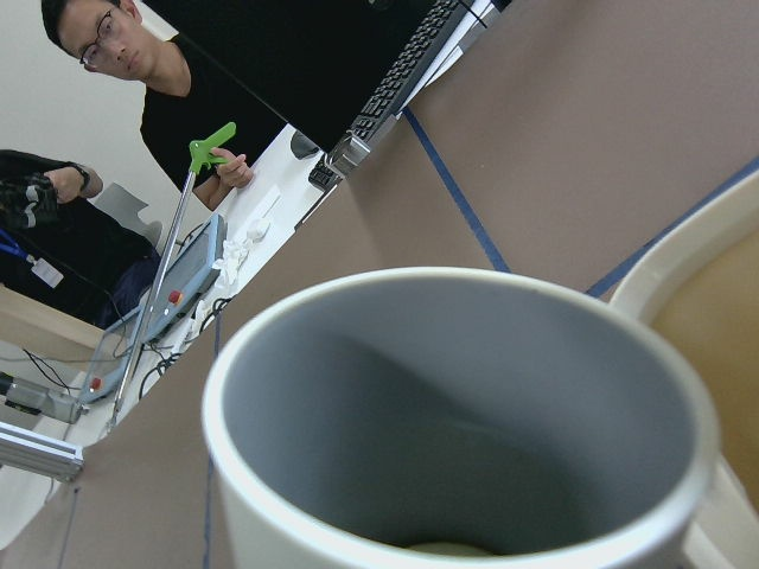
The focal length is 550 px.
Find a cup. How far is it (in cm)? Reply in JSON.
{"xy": [420, 417], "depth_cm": 13.5}
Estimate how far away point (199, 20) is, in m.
0.591
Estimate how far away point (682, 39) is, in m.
0.407
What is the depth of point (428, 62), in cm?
92.7
